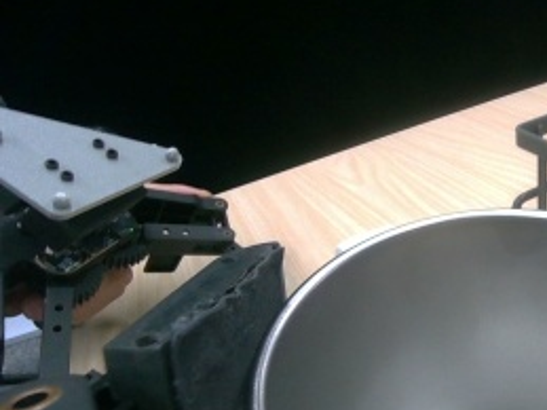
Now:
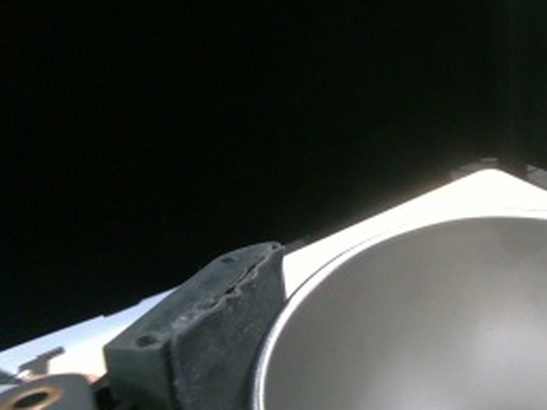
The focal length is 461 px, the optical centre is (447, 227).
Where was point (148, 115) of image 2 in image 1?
[224, 19]
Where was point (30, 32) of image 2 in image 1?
out of view
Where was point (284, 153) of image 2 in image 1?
[350, 75]
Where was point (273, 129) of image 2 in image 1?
[341, 49]
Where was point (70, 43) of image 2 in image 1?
out of view
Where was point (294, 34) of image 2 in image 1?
out of view
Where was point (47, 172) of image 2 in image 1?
[129, 69]
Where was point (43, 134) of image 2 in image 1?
[127, 28]
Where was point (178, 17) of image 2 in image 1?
out of view
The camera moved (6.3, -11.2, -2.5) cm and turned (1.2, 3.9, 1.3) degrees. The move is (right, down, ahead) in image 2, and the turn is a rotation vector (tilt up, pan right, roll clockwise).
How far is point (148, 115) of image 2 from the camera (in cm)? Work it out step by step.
Same point in image 1: (224, 19)
Lens distortion: small
With the camera's turn undone = (224, 19) rotated by (-1.2, -3.9, -1.3) degrees = (181, 29)
Parallax in y = 29 - 115 = -86 px
Pixels from centre = 29 - 227 = -198 px
Depth = (focal length * move down - pixels from centre * move ahead) / parallax = (461 * (-11.2) - (-198) * (-2.5)) / (-86) = (-5163.2 - 495) / (-86) = -5658.2 / (-86) = 65.8 cm
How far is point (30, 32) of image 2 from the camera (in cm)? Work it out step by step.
Same point in image 1: out of view, so can't triangulate
Depth by eye ≈ 53.6 cm
